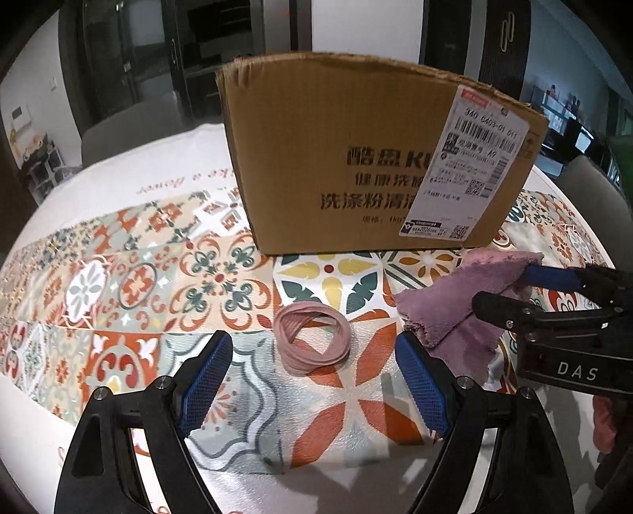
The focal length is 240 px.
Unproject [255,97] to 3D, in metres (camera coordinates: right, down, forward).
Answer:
(-0.029, -0.087, 0.098)

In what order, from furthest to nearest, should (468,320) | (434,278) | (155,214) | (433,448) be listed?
(155,214) → (434,278) → (468,320) → (433,448)

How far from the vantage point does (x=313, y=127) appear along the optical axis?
114 mm

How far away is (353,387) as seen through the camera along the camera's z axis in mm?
138

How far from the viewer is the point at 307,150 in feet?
0.414

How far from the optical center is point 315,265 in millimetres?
197

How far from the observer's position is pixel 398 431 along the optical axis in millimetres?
118

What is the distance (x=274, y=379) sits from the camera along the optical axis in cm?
14.2

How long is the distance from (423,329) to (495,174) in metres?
0.128

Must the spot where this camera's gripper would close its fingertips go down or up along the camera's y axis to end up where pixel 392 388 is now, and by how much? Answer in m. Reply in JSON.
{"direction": "down", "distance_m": 0.041}

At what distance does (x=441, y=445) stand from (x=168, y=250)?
0.280 meters

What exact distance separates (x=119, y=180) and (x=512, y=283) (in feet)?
1.942

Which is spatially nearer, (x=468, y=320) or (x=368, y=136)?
(x=368, y=136)

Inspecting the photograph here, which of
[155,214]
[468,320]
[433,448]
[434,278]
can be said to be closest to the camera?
[433,448]

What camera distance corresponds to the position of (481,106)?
0.311 ft

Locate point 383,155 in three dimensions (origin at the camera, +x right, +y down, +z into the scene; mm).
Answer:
(42, -67, 129)

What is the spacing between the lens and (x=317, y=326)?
0.541 feet

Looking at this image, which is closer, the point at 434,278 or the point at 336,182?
the point at 336,182

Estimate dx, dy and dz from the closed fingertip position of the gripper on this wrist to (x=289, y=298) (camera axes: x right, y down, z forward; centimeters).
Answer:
(-1.7, -1.3, 4.8)

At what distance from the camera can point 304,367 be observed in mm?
141

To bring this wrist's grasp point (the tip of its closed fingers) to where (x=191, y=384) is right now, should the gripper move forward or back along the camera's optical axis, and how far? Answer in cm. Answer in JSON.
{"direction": "back", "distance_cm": 5.7}

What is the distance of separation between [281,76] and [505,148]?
0.502ft

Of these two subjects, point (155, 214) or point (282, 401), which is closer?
point (282, 401)

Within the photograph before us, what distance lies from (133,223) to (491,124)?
1.221ft

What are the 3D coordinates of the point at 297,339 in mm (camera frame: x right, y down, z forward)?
(-11, 47, 159)

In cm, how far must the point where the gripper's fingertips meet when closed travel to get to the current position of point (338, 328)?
3.2

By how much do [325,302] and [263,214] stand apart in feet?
0.251
